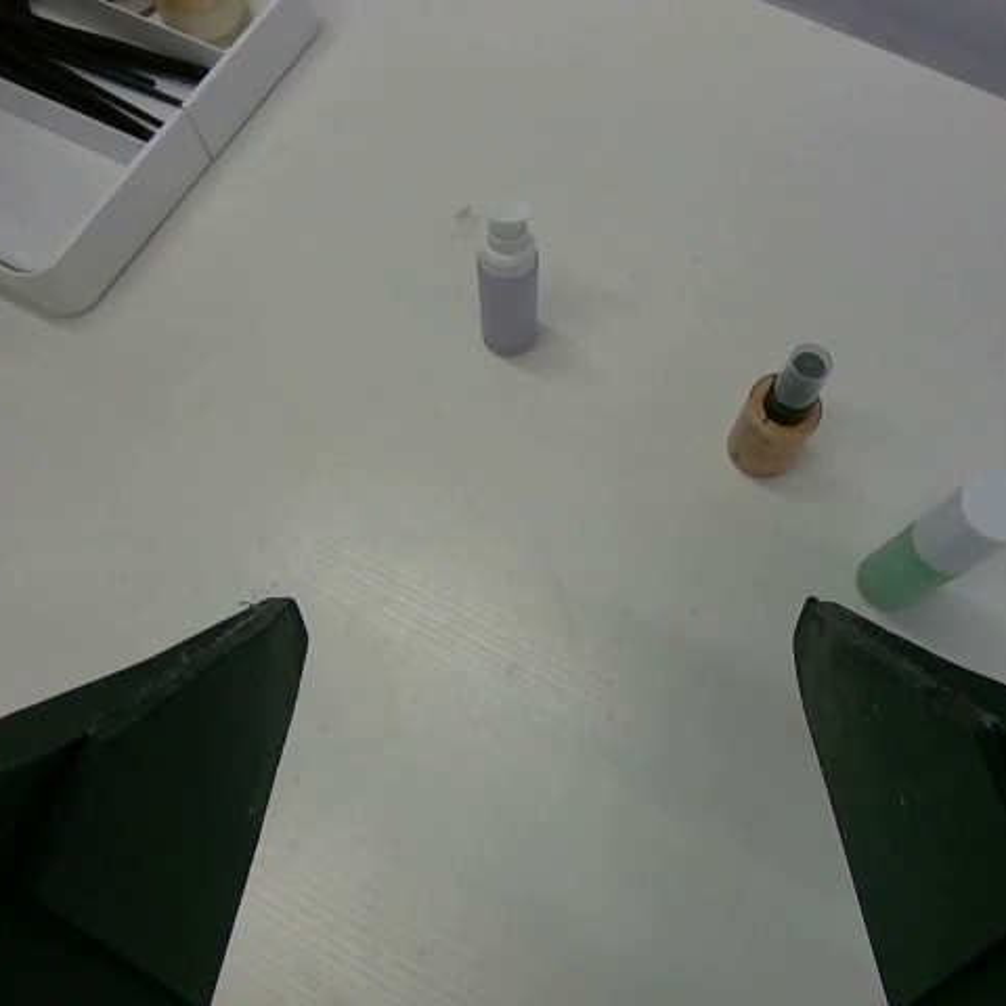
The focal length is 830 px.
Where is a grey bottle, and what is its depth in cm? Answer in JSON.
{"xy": [510, 281], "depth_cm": 39.9}
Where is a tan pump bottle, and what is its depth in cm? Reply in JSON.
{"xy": [778, 420], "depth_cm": 39.3}
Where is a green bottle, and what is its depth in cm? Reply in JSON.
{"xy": [939, 543], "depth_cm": 33.9}
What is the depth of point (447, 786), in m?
0.39
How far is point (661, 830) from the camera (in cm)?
38.2
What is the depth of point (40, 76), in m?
0.52
